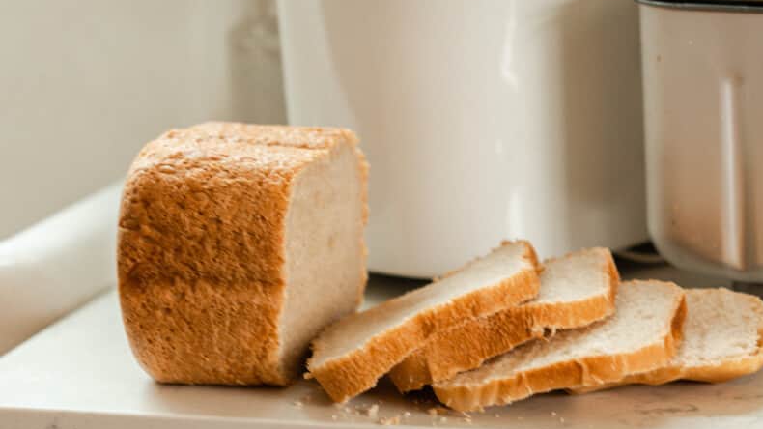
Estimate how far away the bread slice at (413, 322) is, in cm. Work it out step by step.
Endpoints: (307, 377), (535, 250)
True span ~ 12.7 cm
Apparent span = sqrt((535 - 307)**2 + (377 - 250)**2) = 261 px
Focal length ~ 2920 px
Distance from the camera = focal length * true span / apparent span = 2920 * 12.7 / 261 = 142.1 cm
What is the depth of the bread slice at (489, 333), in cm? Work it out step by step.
Endpoints: (389, 372), (619, 284)
True span ~ 12.0 cm
Apparent span = sqrt((619 - 389)**2 + (372 - 284)**2) = 246 px
Distance from the camera = focal length * true span / apparent span = 2920 * 12.0 / 246 = 142.4 cm
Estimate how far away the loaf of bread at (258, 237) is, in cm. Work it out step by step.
Endpoints: (241, 122), (241, 385)
True span ~ 13.0 cm
Apparent span = 385 - 122 = 263 px
Distance from the camera = focal length * true span / apparent span = 2920 * 13.0 / 263 = 144.3 cm
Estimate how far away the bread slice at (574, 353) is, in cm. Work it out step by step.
Endpoints: (457, 411), (685, 289)
True span ~ 12.4 cm
Apparent span = sqrt((685 - 457)**2 + (411 - 289)**2) = 259 px
Distance from the camera = focal length * true span / apparent span = 2920 * 12.4 / 259 = 139.8 cm
